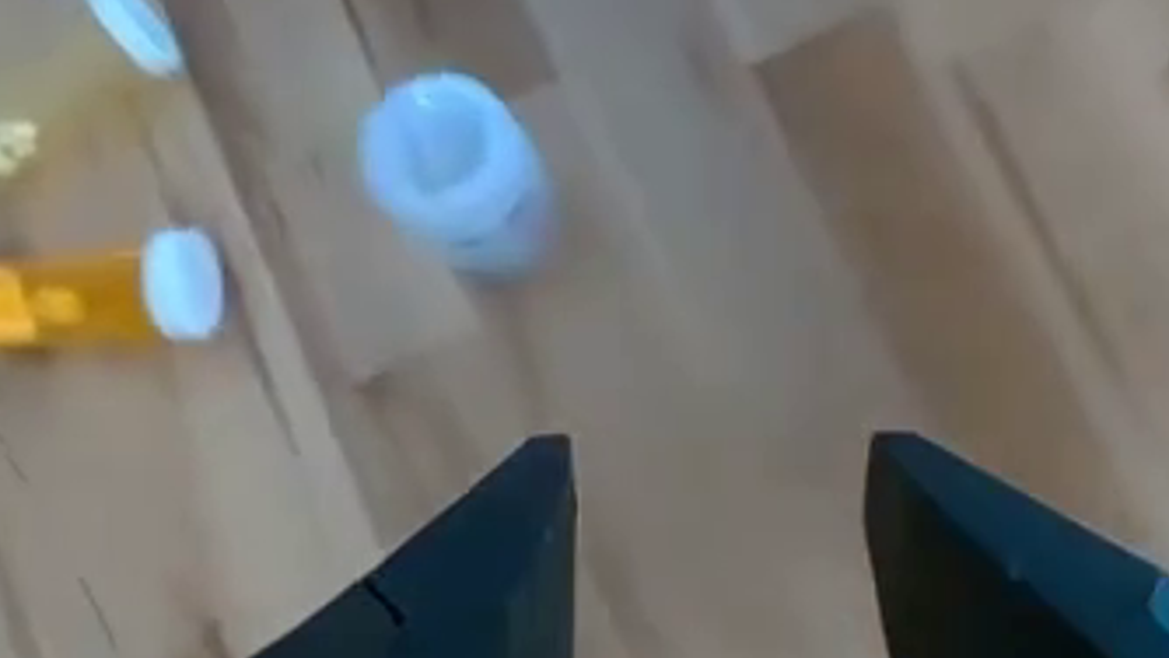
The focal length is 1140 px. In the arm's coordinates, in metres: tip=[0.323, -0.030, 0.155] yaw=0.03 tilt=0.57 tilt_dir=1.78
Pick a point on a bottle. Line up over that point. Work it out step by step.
Bottle: pixel (456, 183)
Spot straight below the gripper: (759, 503)
Gap right in the picture ≈ -0.058 m
Gap up in the picture ≈ 0.061 m
Picture right, in the arm's axes = (cos(yaw), sin(yaw)) = (cos(0.03), sin(0.03)) = (1.000, 0.030)
Picture up, in the arm's axes = (-sin(yaw), cos(yaw)) = (-0.030, 1.000)
Move = gap right * picture right + gap up * picture up = -0.058 * (1.000, 0.030) + 0.061 * (-0.030, 1.000) = (-0.060, 0.059) m
Target = tip + move = (0.323, -0.030) + (-0.060, 0.059) = (0.263, 0.029) m
Length of the move = sqrt((-0.060)^2 + 0.059^2) = 0.084 m
Lined up before the move (within 0.02 m)? 0.084 >= 0.02, so no
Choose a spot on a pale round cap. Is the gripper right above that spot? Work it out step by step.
Pale round cap: pixel (183, 278)
Spot straight below the gripper: (759, 503)
Gap right in the picture ≈ -0.134 m
Gap up in the picture ≈ 0.051 m
Picture right, in the arm's axes = (cos(yaw), sin(yaw)) = (cos(0.03), sin(0.03)) = (1.000, 0.030)
Picture up, in the arm's axes = (-sin(yaw), cos(yaw)) = (-0.030, 1.000)
Move = gap right * picture right + gap up * picture up = -0.134 * (1.000, 0.030) + 0.051 * (-0.030, 1.000) = (-0.136, 0.047) m
Target = tip + move = (0.323, -0.030) + (-0.136, 0.047) = (0.187, 0.017) m
Length of the move = sqrt((-0.136)^2 + 0.047^2) = 0.144 m
Lined up (within 0.02 m)? 0.144 >= 0.02, so no
